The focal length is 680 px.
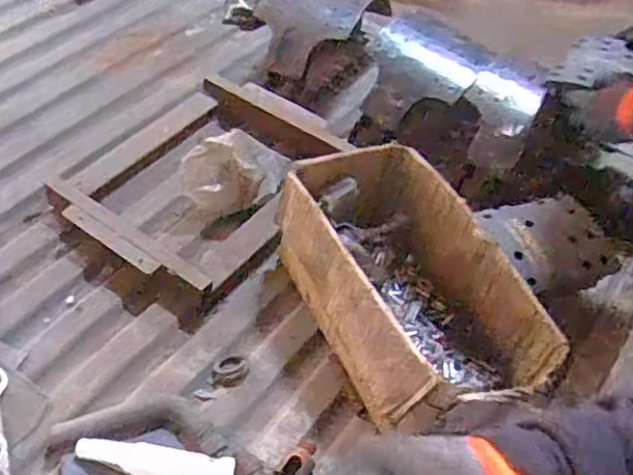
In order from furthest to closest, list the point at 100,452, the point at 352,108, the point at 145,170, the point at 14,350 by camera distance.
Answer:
the point at 352,108, the point at 145,170, the point at 14,350, the point at 100,452

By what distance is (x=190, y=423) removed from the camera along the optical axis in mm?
842

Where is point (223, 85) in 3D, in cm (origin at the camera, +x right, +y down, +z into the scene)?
(-17.5, -28.5, 127.6)

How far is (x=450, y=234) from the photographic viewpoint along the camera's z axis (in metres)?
1.02

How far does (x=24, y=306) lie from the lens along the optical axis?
3.110 ft

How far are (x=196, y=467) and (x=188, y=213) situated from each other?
0.44m

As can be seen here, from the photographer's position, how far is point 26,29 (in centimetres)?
148.9

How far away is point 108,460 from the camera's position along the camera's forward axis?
79.1 centimetres

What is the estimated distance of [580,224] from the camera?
1045 millimetres

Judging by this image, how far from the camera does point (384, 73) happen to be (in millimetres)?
1205

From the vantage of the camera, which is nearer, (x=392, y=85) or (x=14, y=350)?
(x=14, y=350)

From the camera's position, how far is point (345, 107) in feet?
4.62

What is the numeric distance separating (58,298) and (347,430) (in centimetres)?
46.5

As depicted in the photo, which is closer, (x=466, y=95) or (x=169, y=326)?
(x=169, y=326)

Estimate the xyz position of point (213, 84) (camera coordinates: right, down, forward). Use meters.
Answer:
(-0.198, -0.292, 1.299)

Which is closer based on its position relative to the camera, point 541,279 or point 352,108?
point 541,279

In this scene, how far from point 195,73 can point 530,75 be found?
67.2 cm

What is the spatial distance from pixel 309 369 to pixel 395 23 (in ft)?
2.31

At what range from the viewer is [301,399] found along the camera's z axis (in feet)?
2.97

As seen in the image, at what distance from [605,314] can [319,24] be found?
2.433 feet

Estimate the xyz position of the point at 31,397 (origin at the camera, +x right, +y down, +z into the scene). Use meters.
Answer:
(-0.377, 0.212, 0.866)

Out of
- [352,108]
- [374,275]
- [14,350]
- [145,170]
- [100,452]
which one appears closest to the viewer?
[100,452]

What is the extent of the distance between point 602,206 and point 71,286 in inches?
34.88
